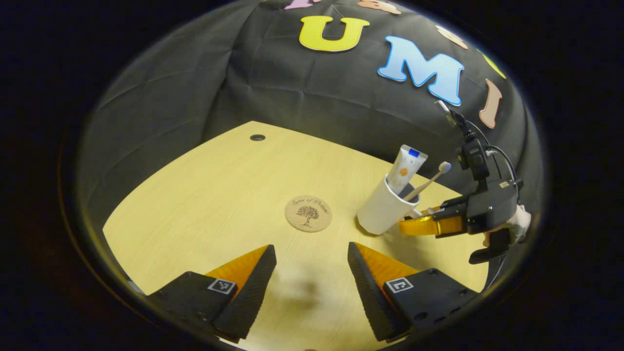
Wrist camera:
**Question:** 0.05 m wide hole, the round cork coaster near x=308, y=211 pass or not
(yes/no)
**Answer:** no

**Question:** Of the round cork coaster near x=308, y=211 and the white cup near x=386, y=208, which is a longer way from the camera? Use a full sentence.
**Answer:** In this photo, of the round cork coaster near x=308, y=211 and the white cup near x=386, y=208, the more distant one is the round cork coaster.

